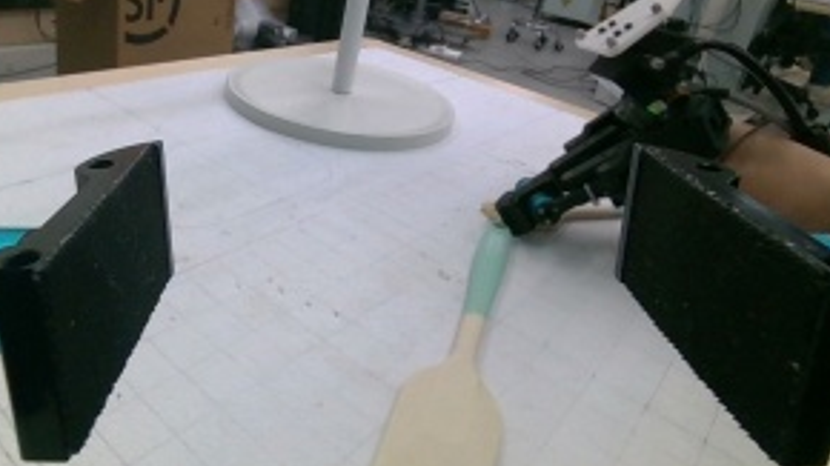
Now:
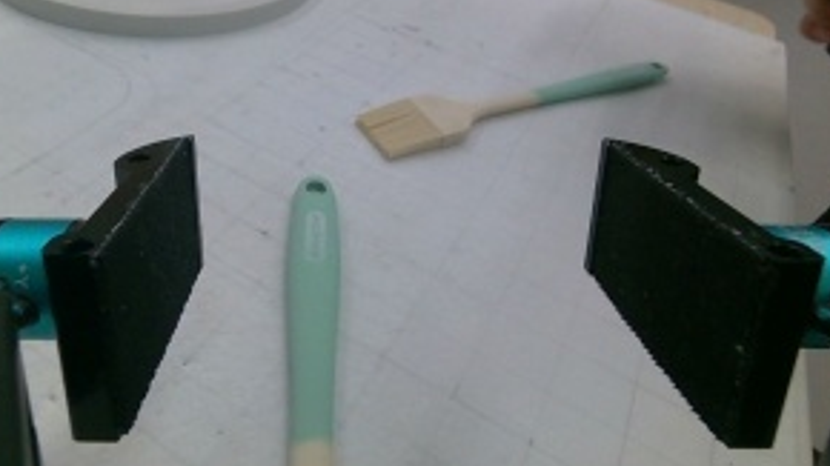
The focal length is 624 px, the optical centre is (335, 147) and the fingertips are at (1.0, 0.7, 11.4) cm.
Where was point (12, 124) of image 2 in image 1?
[265, 180]
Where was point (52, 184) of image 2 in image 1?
[292, 212]
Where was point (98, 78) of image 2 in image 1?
[311, 165]
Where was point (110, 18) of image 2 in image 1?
[317, 132]
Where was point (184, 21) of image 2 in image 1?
[364, 138]
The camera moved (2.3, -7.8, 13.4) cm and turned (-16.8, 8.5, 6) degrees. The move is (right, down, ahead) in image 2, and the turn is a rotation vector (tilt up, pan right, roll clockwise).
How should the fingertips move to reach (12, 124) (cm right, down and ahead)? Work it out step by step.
Same point in image 1: (265, 180)
Lens distortion: small
Corrected for the turn = (265, 180) rotated by (16.8, -8.5, -6) degrees = (159, 5)
Disparity in x = 159 - 12 = 147 px
Pixels from centre = 159 - 335 = -176 px
Depth = (focal length * move right - pixels from centre * move ahead) / disparity = (624 * 2.3 - (-176) * 13.4) / 147 = (1435.2 - (-2358.4)) / 147 = 3793.6 / 147 = 25.8 cm
Right of the camera = (x - centre x) * depth / focal length = (12 - 335) * 25.8 / 624 = -13.4 cm
Down from the camera = (y - centre y) * depth / focal length = (124 - 147) * 25.8 / 624 = -1.0 cm
Offset = (right, down, depth) - fingertips = (-13.4, -1.0, 25.8) - (1.0, 0.7, 11.4) = (-14.4, -1.7, 14.4) cm
Would closing now pinch that exact spot? no
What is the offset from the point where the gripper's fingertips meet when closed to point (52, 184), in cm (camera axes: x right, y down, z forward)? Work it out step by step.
Same point in image 1: (292, 212)
Lens distortion: small
Corrected for the turn = (292, 212) rotated by (16.8, -8.5, -6) degrees = (193, 36)
Disparity in y = 36 - 184 = -148 px
Pixels from centre = 36 - 147 = -111 px
Depth = (focal length * move down - pixels from centre * move ahead) / disparity = (624 * (-7.8) - (-111) * 13.4) / (-148) = (-4867.2 - (-1487.4)) / (-148) = -3379.8 / (-148) = 22.8 cm
Right of the camera = (x - centre x) * depth / focal length = (52 - 335) * 22.8 / 624 = -10.3 cm
Down from the camera = (y - centre y) * depth / focal length = (184 - 147) * 22.8 / 624 = 1.4 cm
Offset = (right, down, depth) - fingertips = (-10.3, 1.4, 22.8) - (1.0, 0.7, 11.4) = (-11.3, 0.7, 11.4) cm
Would closing now pinch that exact spot? no
